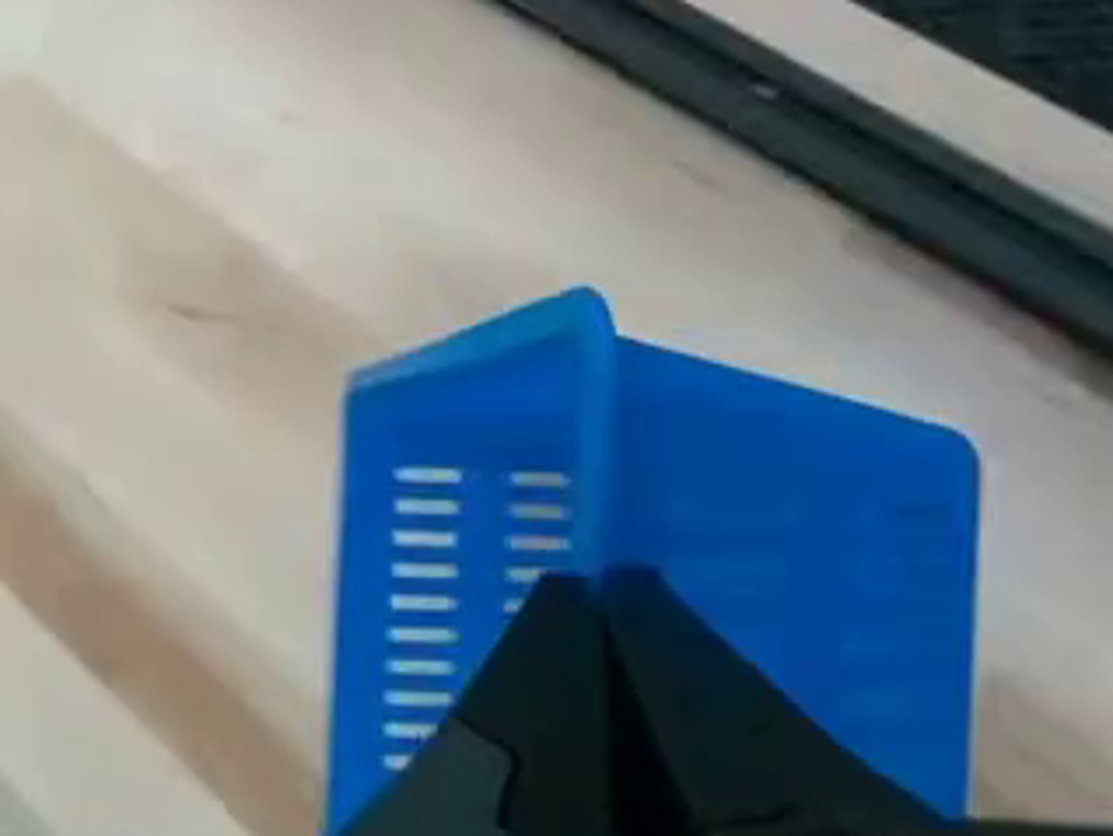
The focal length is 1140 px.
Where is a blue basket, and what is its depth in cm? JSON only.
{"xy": [491, 470], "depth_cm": 16.4}
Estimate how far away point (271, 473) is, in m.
0.326
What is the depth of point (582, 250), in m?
0.304
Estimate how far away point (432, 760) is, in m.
0.069
